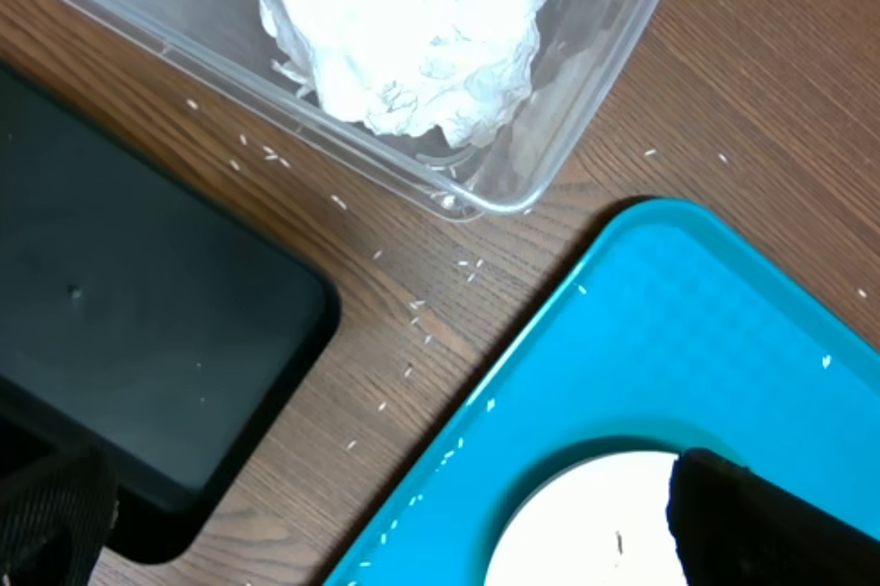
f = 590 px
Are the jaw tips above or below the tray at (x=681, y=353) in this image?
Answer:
below
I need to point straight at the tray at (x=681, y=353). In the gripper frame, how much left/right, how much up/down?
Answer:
right by 17.8 cm, down by 13.6 cm
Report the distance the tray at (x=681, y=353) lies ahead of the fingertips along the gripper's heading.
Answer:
22.8 cm
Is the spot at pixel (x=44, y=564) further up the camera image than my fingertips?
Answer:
no
